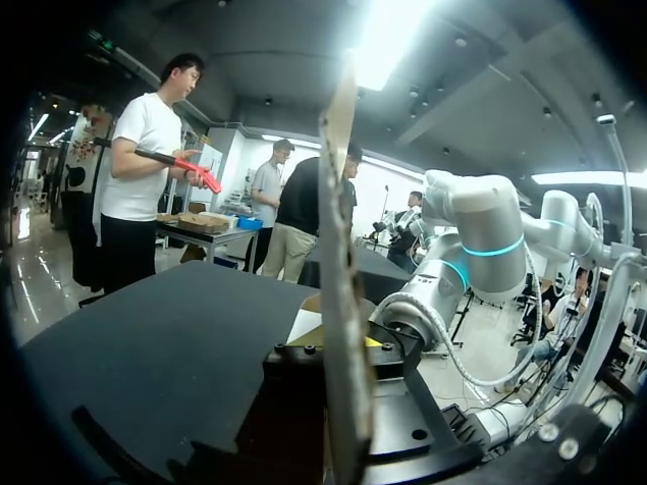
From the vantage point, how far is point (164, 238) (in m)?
2.712

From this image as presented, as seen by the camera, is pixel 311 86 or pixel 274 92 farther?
pixel 274 92

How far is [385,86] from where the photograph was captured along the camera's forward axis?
8.443 ft

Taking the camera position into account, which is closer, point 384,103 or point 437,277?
point 437,277

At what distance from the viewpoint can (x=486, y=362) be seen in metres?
1.513

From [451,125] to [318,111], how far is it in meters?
2.717

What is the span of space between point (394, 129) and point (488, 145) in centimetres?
201.1

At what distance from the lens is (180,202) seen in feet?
9.853

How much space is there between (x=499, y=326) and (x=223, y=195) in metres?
5.805

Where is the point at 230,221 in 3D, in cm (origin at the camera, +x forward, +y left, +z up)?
(167.6, 77.6, 17.9)

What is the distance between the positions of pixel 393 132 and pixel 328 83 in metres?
1.857

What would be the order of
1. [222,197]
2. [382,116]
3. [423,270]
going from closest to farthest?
[423,270] → [382,116] → [222,197]

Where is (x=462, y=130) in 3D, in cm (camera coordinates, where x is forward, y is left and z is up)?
(294.0, -250.0, 208.9)

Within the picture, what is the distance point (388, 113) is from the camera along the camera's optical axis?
3409mm

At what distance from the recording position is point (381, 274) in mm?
1207

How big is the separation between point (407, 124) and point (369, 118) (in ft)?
2.804

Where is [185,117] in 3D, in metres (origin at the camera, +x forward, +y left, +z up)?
(2.996, 2.680, 2.435)

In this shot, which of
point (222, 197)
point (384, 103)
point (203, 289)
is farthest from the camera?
point (222, 197)

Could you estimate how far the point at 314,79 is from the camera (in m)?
2.836

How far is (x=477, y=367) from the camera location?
4.719 feet

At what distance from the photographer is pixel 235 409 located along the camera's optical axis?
0.644 ft

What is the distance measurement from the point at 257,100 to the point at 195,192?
7.863ft
